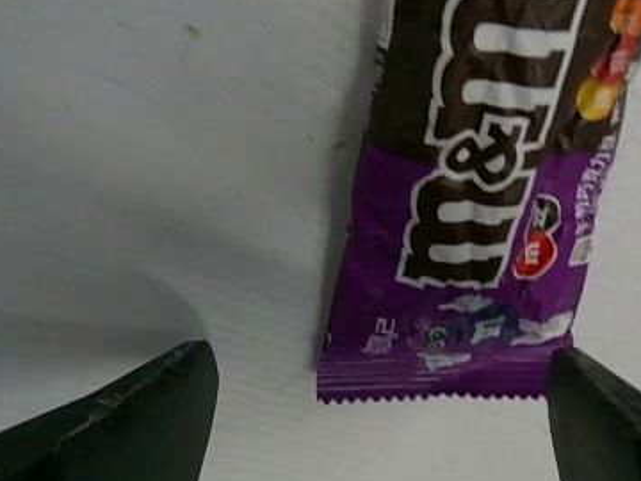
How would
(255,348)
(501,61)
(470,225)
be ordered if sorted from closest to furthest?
(501,61), (470,225), (255,348)

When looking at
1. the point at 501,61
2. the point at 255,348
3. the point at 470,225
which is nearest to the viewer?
the point at 501,61

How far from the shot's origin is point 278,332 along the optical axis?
15.9 cm

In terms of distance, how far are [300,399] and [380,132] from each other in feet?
0.25

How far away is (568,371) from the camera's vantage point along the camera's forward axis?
12.4 cm

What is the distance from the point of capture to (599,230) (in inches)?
6.39

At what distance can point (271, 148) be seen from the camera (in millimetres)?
134

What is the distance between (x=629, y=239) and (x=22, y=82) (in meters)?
0.14

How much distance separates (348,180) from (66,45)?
0.06 metres

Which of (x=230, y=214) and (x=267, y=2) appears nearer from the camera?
(x=267, y=2)

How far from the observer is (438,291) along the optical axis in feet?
0.48

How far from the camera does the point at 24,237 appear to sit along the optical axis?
135 mm

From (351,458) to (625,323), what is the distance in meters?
0.08

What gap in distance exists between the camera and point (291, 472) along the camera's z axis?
0.19 m

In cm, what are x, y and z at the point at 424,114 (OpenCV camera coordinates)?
(1.8, -2.2, 12.2)

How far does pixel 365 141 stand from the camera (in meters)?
0.13

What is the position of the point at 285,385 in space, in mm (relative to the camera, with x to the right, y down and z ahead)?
(-8, 35, 169)

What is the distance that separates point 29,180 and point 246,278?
0.147 ft

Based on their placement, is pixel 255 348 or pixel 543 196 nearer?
pixel 543 196

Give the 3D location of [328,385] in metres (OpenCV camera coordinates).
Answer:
(0.002, 0.034, 0.163)

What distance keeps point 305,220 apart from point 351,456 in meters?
0.08

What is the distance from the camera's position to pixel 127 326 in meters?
0.15
